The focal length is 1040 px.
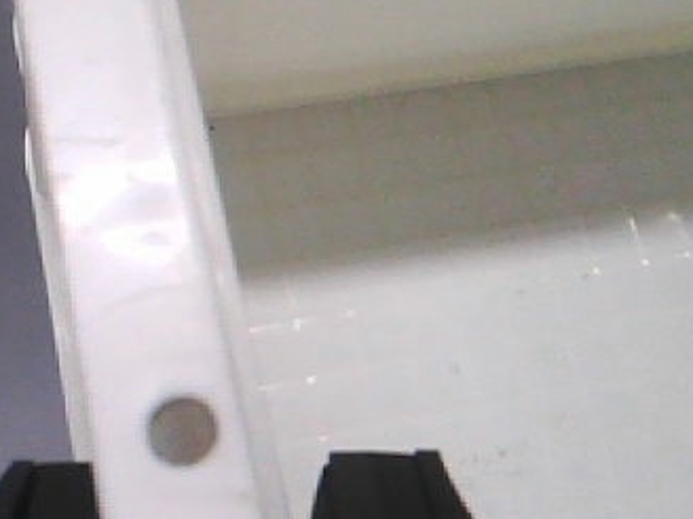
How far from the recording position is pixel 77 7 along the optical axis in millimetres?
106

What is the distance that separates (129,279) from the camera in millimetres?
94

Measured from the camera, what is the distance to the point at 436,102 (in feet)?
1.15

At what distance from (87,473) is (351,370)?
8.42 inches

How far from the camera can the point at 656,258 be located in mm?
350

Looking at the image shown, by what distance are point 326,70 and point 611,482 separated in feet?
0.48

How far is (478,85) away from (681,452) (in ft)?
0.43

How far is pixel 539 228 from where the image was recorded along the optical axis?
34.4cm

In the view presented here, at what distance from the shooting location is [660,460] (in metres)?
0.33

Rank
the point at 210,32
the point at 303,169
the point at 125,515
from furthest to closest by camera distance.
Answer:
the point at 303,169 > the point at 210,32 > the point at 125,515

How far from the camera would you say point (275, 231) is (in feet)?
1.05

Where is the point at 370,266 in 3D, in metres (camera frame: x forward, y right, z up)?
(0.325, 0.007, -0.002)

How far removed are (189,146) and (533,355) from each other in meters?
0.24

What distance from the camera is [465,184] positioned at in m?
0.34

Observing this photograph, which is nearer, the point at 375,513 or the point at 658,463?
the point at 375,513

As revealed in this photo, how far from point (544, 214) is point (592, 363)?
0.05m

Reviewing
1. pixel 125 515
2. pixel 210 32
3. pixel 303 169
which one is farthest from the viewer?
pixel 303 169

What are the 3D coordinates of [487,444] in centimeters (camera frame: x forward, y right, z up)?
(31.3, 4.0, -5.4)

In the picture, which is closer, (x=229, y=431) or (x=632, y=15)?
(x=229, y=431)

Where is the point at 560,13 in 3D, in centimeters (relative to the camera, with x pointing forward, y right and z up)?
(32.2, 6.2, 7.3)

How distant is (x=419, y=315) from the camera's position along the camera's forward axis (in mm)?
324

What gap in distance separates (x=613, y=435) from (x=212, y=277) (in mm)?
254

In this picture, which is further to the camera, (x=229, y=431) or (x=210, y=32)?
(x=210, y=32)
